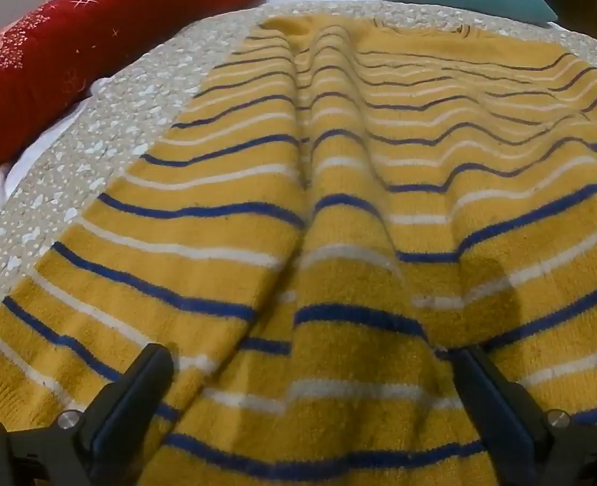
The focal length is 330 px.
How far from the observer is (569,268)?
0.085m

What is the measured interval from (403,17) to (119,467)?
545 mm

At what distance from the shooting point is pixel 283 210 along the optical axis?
0.411 ft

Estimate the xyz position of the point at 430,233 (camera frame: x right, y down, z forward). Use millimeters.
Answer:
(52, -4, 124)

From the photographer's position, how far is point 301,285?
0.308 ft

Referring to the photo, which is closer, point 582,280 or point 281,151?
point 582,280

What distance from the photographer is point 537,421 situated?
0.057 metres

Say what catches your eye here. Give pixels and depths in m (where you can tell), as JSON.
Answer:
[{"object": "yellow knitted sweater", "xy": [372, 224], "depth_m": 0.102}, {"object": "red patterned cushion", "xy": [21, 72]}, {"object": "beige dotted quilt", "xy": [65, 191], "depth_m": 0.195}]

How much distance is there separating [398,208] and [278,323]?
0.070 m

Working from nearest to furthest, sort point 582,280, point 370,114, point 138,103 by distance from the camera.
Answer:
1. point 582,280
2. point 370,114
3. point 138,103

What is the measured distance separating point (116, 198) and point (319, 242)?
129mm

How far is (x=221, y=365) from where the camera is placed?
98 millimetres

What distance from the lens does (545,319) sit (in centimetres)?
8.2

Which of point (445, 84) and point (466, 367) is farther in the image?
point (445, 84)

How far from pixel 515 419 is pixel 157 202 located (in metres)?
0.173

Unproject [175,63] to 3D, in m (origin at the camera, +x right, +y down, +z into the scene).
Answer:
(-0.149, -0.214, 0.335)

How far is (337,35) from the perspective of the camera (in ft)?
0.802

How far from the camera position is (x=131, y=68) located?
13.44 inches
